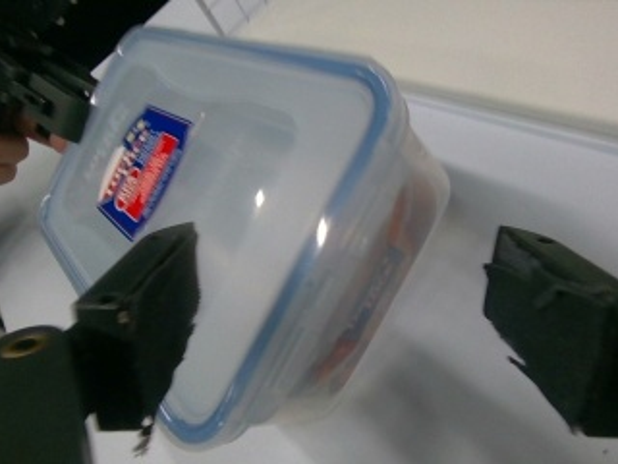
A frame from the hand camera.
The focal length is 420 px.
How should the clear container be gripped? Grip it firmly by its sides without squeezing too hard.
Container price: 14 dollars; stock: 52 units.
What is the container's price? The container's price is 14 dollars.
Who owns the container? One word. Unknown
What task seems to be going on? Handling a plastic container
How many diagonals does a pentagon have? A pentagon has five diagonals.
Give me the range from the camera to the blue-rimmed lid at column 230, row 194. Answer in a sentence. The depth of the blue-rimmed lid at column 230, row 194 is 158 mm.
